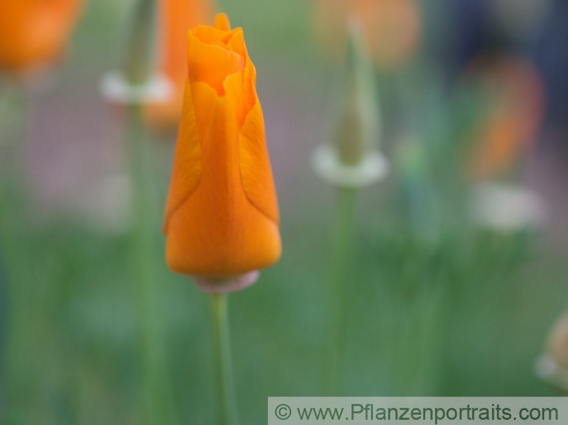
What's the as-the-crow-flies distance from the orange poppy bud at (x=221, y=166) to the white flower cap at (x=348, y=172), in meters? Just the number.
0.043
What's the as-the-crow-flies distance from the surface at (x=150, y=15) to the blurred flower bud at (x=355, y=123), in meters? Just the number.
0.033
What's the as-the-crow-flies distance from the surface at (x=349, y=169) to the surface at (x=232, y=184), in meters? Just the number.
0.042
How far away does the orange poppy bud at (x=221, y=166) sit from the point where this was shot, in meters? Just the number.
0.154
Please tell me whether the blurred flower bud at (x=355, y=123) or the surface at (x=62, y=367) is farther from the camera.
surface at (x=62, y=367)
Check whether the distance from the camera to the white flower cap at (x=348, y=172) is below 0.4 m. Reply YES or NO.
YES
